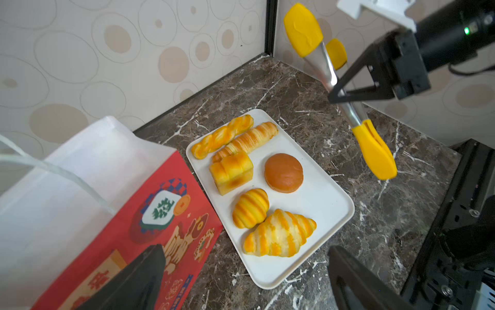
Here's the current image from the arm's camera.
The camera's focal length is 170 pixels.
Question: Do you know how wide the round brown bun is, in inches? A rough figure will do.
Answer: Close to 3 inches.

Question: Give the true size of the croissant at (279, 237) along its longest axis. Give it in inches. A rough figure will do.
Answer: Looks like 4 inches.

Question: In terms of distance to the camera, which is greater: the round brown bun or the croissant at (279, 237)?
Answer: The round brown bun, I'd say.

